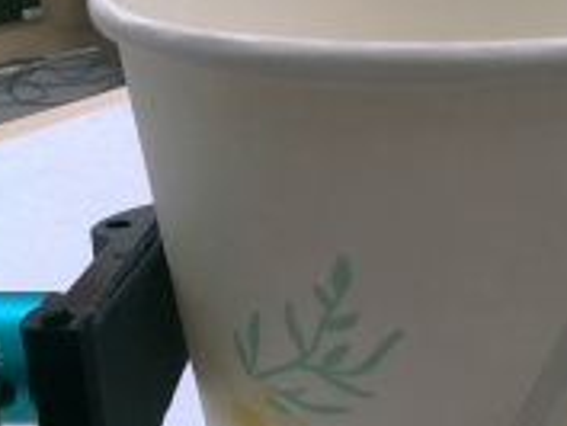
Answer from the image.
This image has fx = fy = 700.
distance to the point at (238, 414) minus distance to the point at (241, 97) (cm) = 2
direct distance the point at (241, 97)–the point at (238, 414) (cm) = 4
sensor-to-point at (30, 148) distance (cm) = 44
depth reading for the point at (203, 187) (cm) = 7
